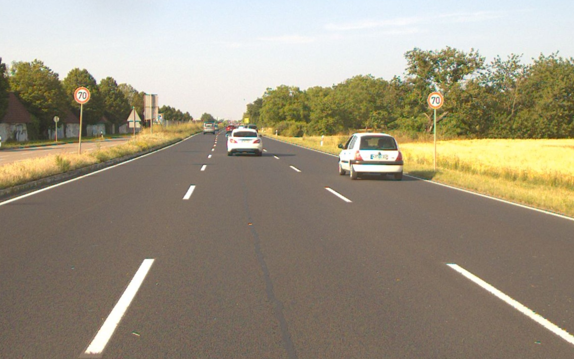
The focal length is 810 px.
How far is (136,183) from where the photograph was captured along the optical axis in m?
22.2

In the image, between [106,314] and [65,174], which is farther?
[65,174]

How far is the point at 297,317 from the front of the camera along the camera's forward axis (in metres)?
6.78

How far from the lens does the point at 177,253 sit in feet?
32.6

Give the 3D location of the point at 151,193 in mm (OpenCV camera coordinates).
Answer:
(-3112, 316, 18660)

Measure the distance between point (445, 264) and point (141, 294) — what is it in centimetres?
373

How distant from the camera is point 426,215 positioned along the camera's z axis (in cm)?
1473

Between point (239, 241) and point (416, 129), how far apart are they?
2629 inches

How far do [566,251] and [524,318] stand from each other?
14.1 ft

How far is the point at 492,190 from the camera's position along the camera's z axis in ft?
66.0

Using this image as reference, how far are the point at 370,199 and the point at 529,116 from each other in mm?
57781

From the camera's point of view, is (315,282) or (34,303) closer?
(34,303)

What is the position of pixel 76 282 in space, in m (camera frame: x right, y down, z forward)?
(-2.08, 0.96, 8.02)

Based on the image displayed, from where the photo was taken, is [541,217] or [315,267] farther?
[541,217]

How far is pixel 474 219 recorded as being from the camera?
14213mm

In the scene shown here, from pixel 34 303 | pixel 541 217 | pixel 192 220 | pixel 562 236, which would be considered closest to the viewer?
pixel 34 303

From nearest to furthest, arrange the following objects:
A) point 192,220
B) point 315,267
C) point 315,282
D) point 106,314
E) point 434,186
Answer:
1. point 106,314
2. point 315,282
3. point 315,267
4. point 192,220
5. point 434,186

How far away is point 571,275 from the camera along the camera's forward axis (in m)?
9.01

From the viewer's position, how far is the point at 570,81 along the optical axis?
2787 inches

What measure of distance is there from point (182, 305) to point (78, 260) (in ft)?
8.85

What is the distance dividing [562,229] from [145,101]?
66.8 meters

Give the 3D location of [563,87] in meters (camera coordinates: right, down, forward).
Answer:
(24.11, -7.67, 71.70)

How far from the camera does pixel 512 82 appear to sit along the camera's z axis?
243ft
